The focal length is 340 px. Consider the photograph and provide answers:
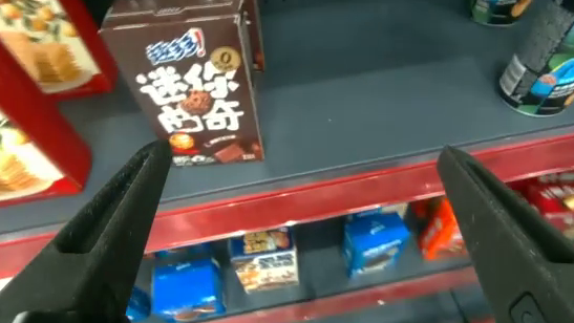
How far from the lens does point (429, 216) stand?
604mm

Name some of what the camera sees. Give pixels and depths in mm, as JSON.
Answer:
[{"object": "brown cookie box", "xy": [198, 80], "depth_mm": 242}]

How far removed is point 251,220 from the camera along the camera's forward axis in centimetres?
31.2

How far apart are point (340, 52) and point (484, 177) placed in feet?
1.094

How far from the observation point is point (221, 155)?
306 millimetres

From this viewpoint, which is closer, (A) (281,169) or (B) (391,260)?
(A) (281,169)

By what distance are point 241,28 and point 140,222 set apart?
163mm

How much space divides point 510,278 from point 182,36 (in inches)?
8.24

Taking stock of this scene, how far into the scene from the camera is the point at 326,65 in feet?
1.312

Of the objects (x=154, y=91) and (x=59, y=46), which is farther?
(x=59, y=46)

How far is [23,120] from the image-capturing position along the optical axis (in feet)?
0.816

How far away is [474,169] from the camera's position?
111 millimetres

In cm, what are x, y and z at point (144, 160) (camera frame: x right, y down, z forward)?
(-4.6, 0.0, 10.9)

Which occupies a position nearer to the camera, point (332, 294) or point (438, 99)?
point (438, 99)

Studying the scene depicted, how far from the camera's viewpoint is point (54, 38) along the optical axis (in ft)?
1.086

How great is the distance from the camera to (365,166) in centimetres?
31.6

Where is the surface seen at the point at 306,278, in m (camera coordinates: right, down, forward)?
(0.037, 0.216, 0.627)

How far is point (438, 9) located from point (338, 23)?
0.135 meters
